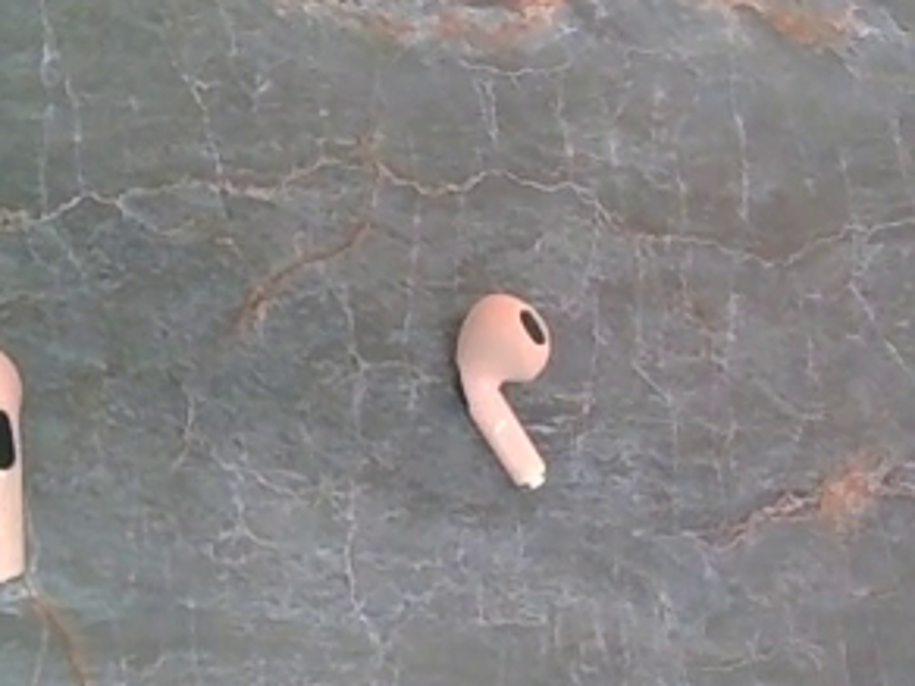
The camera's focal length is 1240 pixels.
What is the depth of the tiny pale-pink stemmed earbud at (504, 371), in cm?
20.5
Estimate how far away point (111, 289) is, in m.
0.182
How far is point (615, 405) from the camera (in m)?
0.228
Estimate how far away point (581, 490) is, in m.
0.222
